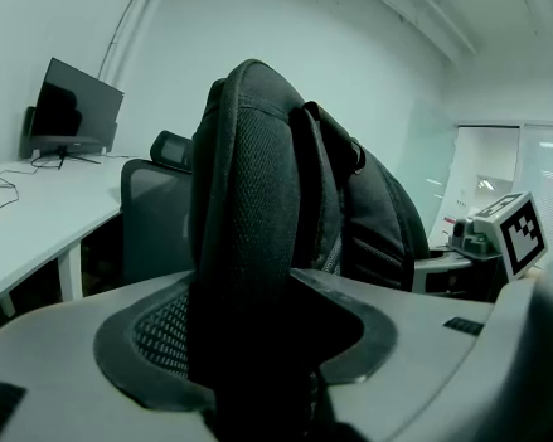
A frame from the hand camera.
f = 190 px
Input: From the camera, how far is pixel 227,69? Measure in meters.
Output: 1.34 m
Input: From the camera, how far is pixel 237,276? Measure in meters.
Output: 0.09 m
Input: From the camera, how far is pixel 304,53? Measure in meters.
Output: 1.51 m
Input: From the camera, how far is pixel 362,57? Measure in meters.
Output: 1.72 m
